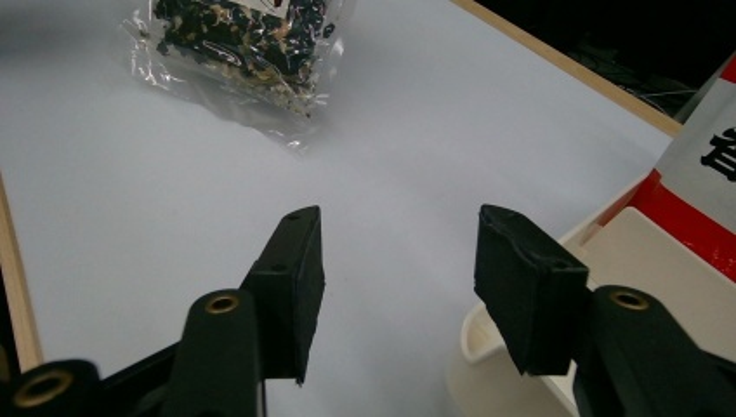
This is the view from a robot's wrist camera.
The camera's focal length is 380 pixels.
| point column 504, row 96 camera distance (centimetres) | 37.9 |
| closer to viewer point column 179, row 317 vs point column 40, row 21 | point column 179, row 317 |
| point column 504, row 96 ↔ the bag near column 252, row 44 distance (centimetres) | 24.7 |
| the bag near column 252, row 44 depth (from camera) (centimetres) | 33.9 |
